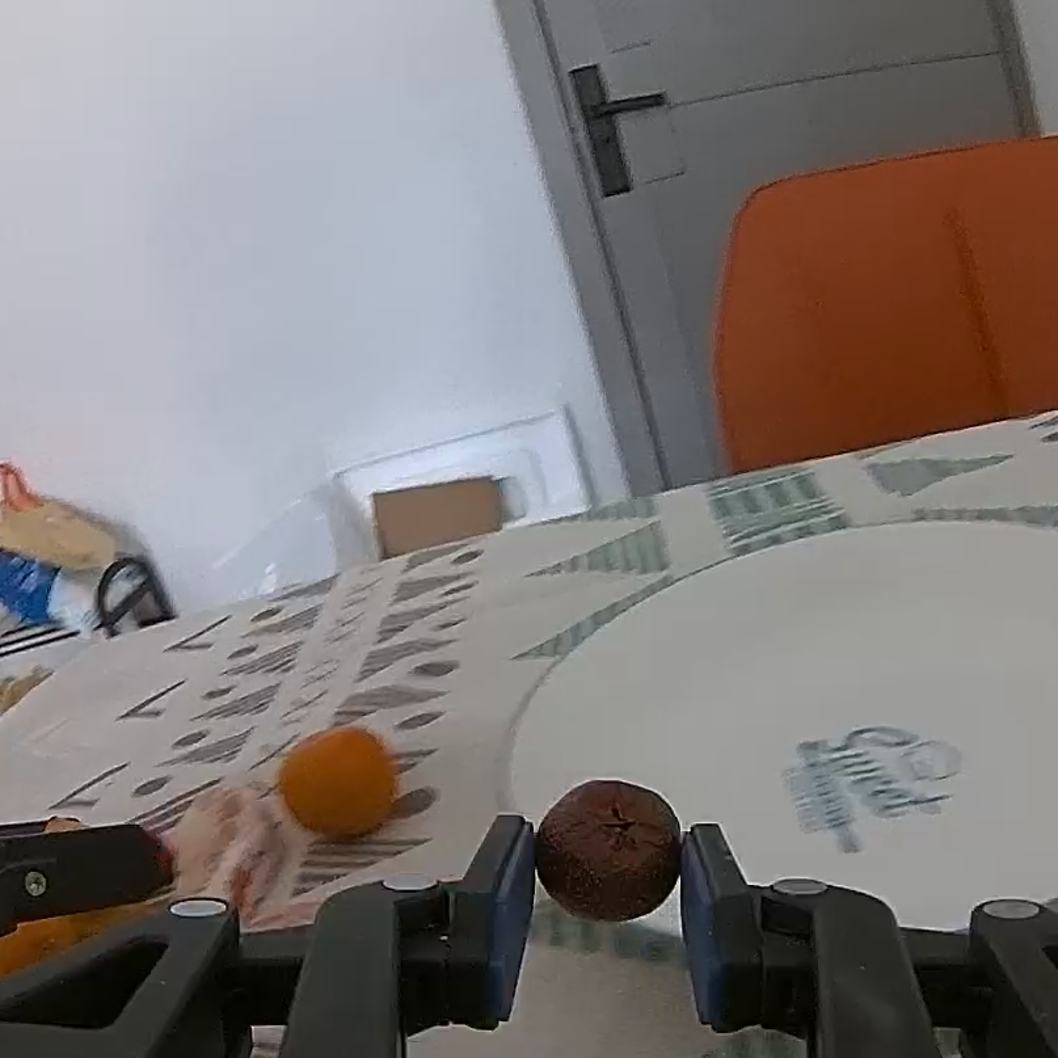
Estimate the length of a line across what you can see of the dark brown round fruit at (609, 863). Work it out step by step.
Real size ~ 2.0 cm
Edge pixels: (609, 779), (609, 922)
Size in the image = 922 - 779 = 143 px
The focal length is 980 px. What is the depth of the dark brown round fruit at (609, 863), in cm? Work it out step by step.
Distance = focal length * real size / size in the image = 980 * 2.0 / 143 = 13.7 cm
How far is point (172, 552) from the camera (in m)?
1.878
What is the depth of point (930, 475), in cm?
47.4
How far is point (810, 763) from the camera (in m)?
0.288
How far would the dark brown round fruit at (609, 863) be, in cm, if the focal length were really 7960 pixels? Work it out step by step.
Distance = focal length * real size / size in the image = 7960 * 2.0 / 143 = 111.3 cm
